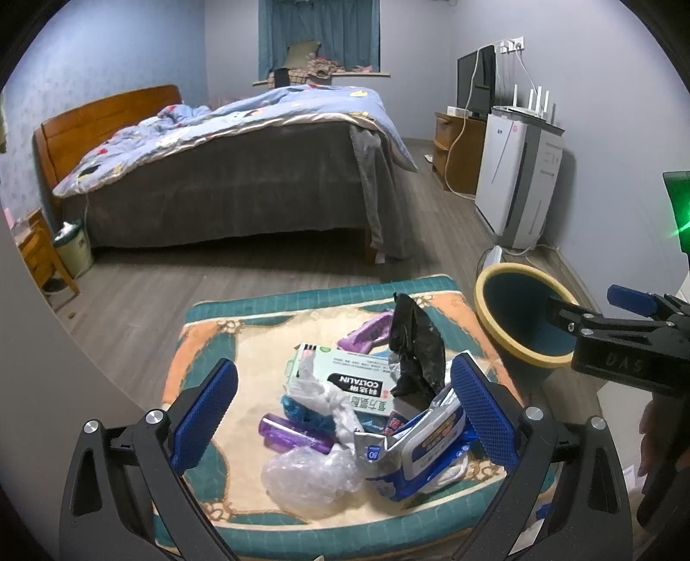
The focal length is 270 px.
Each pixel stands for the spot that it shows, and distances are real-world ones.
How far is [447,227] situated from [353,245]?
0.477m

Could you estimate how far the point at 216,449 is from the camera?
10.34 inches

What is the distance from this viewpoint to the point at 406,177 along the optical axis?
5.664ft

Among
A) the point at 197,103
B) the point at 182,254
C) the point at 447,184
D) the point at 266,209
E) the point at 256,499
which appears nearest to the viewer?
the point at 256,499

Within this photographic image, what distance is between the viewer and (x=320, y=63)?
7.817 ft

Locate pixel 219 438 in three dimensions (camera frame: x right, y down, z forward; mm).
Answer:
(-163, 199, 275)

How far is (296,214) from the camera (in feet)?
2.741

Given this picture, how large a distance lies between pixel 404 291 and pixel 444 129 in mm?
1501

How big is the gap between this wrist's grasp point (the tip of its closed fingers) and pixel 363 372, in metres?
0.189

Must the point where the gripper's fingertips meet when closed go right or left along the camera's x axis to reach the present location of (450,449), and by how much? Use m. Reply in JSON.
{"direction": "right", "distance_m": 0.114}

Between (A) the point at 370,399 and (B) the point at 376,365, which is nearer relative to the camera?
(A) the point at 370,399

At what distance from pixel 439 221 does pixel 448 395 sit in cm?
113.4

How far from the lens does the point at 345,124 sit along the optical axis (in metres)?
0.677

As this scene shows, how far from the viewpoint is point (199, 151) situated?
29.41 inches

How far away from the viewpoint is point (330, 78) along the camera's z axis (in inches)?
93.92

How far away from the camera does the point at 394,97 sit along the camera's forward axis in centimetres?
247.7

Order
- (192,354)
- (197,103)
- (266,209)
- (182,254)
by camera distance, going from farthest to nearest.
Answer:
(197,103), (182,254), (266,209), (192,354)

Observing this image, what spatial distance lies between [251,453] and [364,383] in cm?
16.9

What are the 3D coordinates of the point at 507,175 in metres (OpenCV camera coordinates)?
(0.676, -0.457, 0.889)

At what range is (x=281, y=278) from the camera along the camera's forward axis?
89.0cm

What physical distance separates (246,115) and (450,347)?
96.4cm

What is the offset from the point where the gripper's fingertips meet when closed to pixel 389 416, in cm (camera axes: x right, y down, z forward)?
(5.0, 11.4, 14.3)

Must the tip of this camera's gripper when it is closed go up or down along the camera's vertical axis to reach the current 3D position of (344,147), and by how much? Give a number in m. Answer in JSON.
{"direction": "up", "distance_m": 0.437}

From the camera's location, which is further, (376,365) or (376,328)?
(376,328)

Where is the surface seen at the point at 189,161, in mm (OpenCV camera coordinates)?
(-563, -447, 767)

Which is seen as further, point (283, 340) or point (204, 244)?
point (204, 244)

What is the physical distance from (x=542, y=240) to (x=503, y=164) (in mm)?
420
